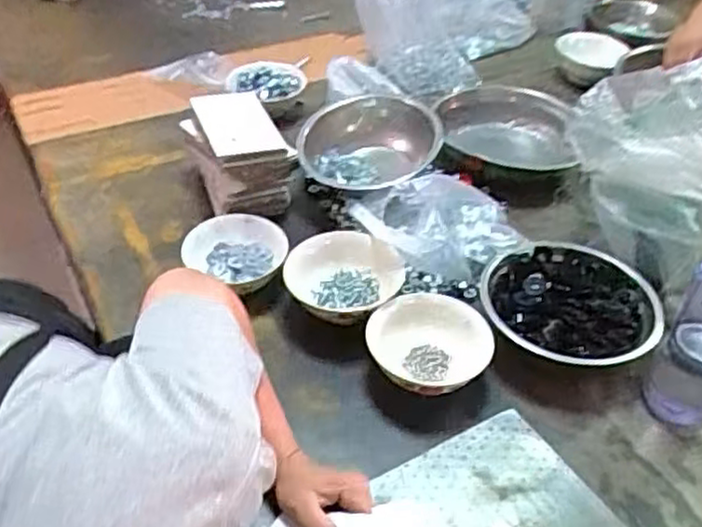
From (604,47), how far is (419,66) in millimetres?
454

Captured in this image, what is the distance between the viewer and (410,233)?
3.034ft

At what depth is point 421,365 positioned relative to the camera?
2.846ft

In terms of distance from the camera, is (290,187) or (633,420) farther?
(290,187)

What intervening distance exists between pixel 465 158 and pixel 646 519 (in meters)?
0.60

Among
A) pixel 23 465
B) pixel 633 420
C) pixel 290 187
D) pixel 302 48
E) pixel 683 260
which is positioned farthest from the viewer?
pixel 302 48

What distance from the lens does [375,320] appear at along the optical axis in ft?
2.89

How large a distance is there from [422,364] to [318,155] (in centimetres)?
42.2

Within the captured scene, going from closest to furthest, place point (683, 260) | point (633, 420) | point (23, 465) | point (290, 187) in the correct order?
point (23, 465)
point (633, 420)
point (683, 260)
point (290, 187)

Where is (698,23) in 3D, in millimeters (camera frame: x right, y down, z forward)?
(613, -422, 1304)

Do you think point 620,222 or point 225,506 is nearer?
point 225,506

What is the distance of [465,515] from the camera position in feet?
2.39

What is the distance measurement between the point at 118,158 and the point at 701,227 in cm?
82.7

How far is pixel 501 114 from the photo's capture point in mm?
1292

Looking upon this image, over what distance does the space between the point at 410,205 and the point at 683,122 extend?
36.1 centimetres

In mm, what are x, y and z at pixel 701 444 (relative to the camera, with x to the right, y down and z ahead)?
(393, 203, 819)

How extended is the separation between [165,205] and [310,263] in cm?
29.0

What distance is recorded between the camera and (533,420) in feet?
2.71

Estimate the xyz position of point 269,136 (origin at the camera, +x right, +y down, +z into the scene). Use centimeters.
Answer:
(-12.7, -19.8, 113.6)

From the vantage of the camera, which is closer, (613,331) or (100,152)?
(613,331)

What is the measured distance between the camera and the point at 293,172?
1024 millimetres

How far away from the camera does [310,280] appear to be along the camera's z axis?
37.75 inches

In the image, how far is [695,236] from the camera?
885mm
